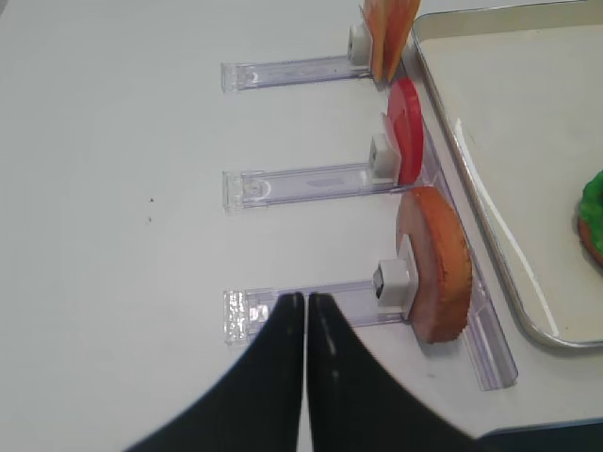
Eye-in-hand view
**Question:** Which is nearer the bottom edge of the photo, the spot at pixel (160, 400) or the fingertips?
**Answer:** the spot at pixel (160, 400)

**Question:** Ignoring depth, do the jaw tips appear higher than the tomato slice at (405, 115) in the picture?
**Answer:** no

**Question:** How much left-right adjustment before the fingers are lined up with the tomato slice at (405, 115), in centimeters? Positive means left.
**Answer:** -7.7

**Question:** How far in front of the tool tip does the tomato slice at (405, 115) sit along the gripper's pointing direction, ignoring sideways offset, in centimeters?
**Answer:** 23.6

